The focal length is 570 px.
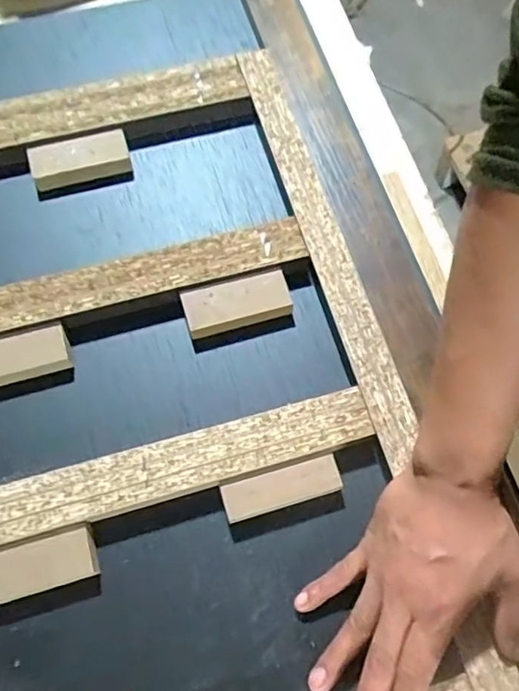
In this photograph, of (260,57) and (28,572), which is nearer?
(28,572)

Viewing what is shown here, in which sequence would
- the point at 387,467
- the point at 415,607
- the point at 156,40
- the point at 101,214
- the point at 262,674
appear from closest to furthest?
the point at 415,607 < the point at 262,674 < the point at 387,467 < the point at 101,214 < the point at 156,40

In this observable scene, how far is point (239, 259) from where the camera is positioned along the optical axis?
1.458ft

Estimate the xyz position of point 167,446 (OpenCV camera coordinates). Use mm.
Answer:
(-62, 68, 386)

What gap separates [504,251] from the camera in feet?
0.94

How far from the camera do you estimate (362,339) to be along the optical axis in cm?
41.9

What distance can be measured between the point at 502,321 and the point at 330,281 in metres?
0.16

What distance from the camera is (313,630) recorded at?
35.9cm

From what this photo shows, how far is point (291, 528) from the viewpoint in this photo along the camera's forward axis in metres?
0.39

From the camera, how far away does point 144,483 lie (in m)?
0.38

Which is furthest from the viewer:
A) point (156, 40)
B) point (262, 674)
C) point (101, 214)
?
point (156, 40)

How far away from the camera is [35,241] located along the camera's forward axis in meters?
0.49

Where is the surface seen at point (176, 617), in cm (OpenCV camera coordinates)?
(-5.4, 17.9, 36.8)

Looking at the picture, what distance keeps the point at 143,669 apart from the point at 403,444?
222 mm

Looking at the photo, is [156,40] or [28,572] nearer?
[28,572]

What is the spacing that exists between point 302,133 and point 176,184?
0.12 metres

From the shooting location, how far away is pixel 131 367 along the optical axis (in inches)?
16.97

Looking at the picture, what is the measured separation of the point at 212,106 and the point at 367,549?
1.277 ft

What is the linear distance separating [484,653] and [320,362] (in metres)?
0.23

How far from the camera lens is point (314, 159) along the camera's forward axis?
49.0cm

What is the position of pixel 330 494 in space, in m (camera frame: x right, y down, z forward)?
(0.049, 0.103, 0.389)

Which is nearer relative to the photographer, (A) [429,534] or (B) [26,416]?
(A) [429,534]

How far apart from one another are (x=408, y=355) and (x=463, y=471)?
11.6 cm
